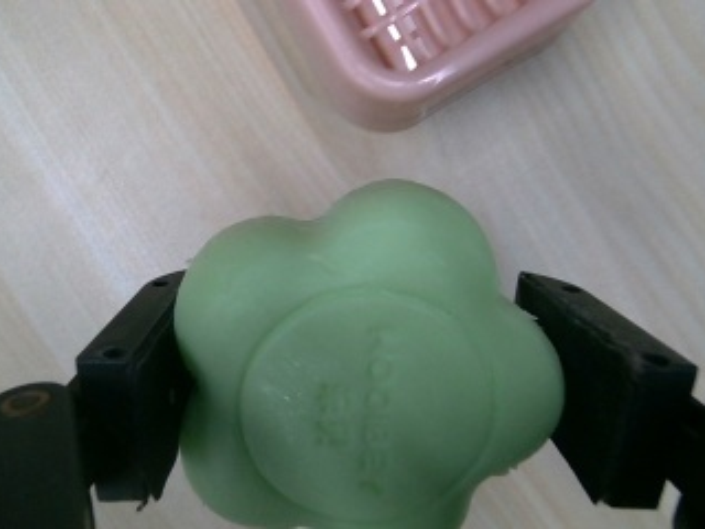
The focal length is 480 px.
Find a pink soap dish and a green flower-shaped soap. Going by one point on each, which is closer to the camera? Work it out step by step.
Pink soap dish: at (397, 54), depth ≈ 14.2 cm
Green flower-shaped soap: at (377, 397), depth ≈ 6.6 cm
Compare the depths: 6.6 < 14.2
Answer: green flower-shaped soap
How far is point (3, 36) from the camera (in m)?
0.159
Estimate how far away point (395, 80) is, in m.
0.125
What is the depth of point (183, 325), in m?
0.073
